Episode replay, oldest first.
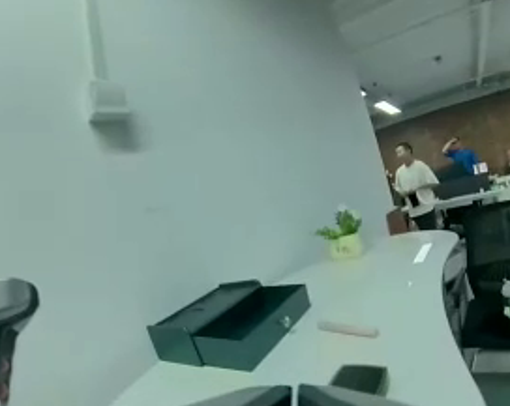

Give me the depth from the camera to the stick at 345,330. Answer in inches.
16.8 inches
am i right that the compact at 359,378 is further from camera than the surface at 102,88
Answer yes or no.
No
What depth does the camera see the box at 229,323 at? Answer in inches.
21.7 inches
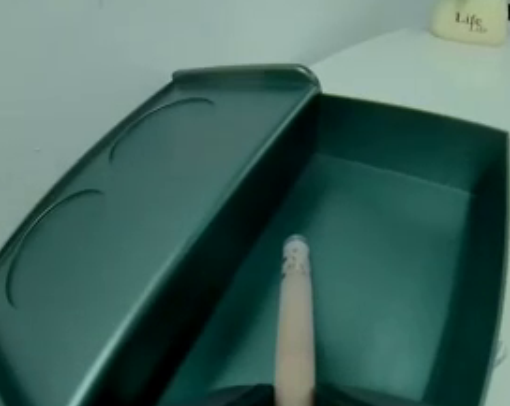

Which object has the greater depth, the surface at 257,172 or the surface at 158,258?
The surface at 257,172
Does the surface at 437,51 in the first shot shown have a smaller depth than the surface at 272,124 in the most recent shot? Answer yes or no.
No
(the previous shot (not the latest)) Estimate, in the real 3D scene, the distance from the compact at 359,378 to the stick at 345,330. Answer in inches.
6.1 inches
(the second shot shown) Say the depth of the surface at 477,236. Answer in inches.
5.2 inches
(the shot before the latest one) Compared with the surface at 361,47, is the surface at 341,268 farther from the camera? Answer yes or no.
No
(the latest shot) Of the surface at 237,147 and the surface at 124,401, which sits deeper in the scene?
The surface at 237,147
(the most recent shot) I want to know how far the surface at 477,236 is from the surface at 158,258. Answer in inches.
6.6 inches
